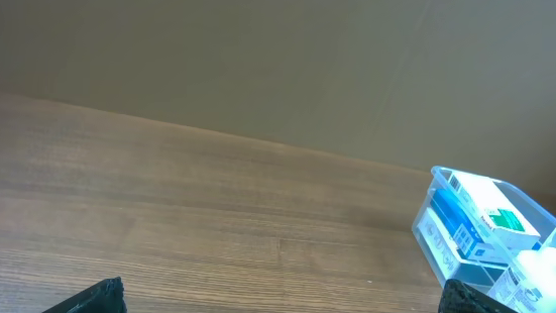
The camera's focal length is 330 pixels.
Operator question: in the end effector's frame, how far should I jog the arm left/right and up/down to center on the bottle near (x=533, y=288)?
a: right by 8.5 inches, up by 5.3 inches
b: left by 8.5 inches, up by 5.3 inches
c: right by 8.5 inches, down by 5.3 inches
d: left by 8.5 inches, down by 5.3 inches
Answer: c
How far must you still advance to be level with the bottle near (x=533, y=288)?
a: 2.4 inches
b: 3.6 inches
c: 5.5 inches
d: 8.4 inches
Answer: c
